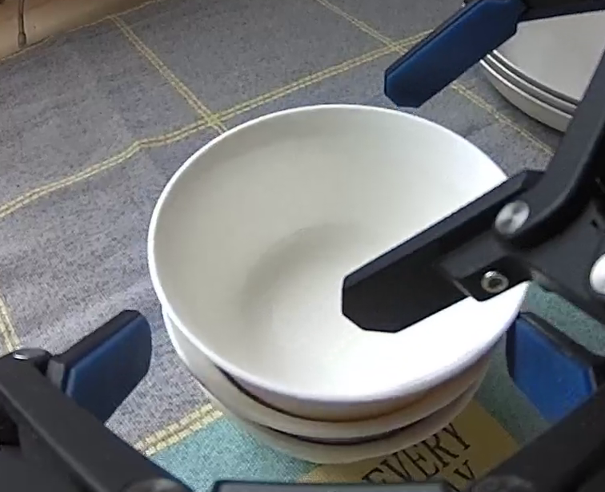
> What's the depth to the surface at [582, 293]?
8 cm
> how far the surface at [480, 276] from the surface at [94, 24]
40 cm
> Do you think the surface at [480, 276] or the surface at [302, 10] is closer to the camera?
The surface at [480, 276]
